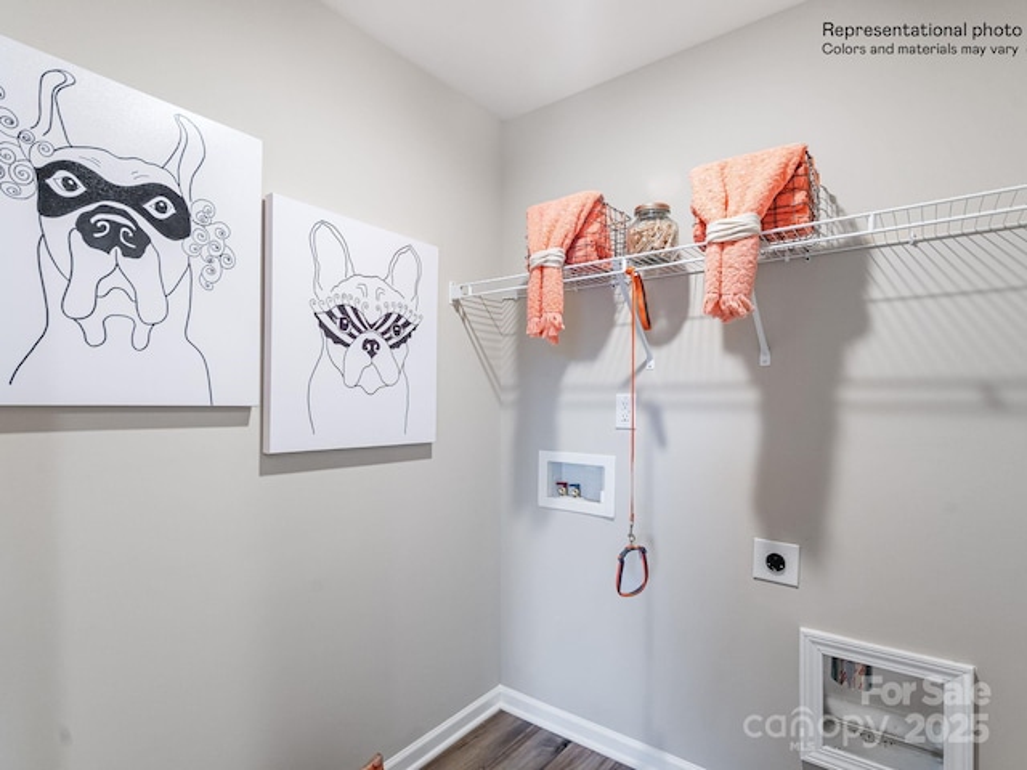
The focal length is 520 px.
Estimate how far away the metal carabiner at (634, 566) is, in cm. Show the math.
Edges: (631, 535), (631, 597)
Actual size ≈ 18.7 cm
Size in the image = 597 − 535 = 62 px
Distance from the camera = focal length × actual size ÷ size in the image = 520 × 18.7 ÷ 62 = 156.8 cm
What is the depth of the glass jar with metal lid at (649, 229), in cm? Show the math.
Edges: (653, 202), (652, 263)
Actual size ≈ 18.2 cm
Size in the image = √((653 − 652)² + (263 − 202)²) = 61 px
Distance from the camera = focal length × actual size ÷ size in the image = 520 × 18.2 ÷ 61 = 155.1 cm
